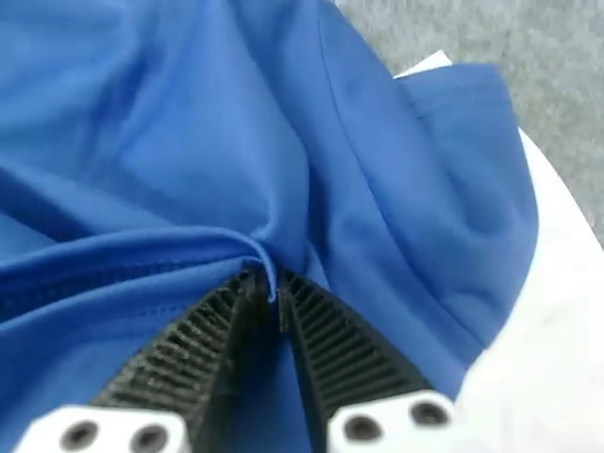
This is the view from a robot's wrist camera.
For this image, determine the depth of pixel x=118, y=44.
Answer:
Around 15.4 cm
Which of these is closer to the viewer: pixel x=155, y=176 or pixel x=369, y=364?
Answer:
Pixel x=369, y=364
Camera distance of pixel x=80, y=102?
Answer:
Around 15.0 cm
